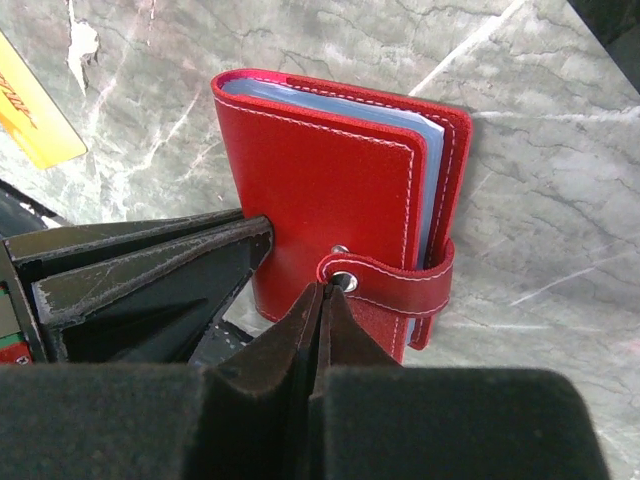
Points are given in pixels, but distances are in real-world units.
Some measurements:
Checking: how far is point [129, 358] from point [464, 329]? Use a full sentence.
The distance separating point [129, 358] and point [464, 329] is roughly 121 mm.
So how far away from us is point [129, 358] in this picture? Use a full sentence.
Looking through the camera, point [129, 358] is about 141 mm away.
What is the distance between the camera and point [601, 303]? Use a full sentence.
From the viewpoint of this photo, point [601, 303] is 134 mm away.
am i right that point [464, 329] is further from camera than point [371, 215]
(yes/no)
Yes.
Is point [256, 206] in excess of 300 mm from the lens? (yes/no)
No.
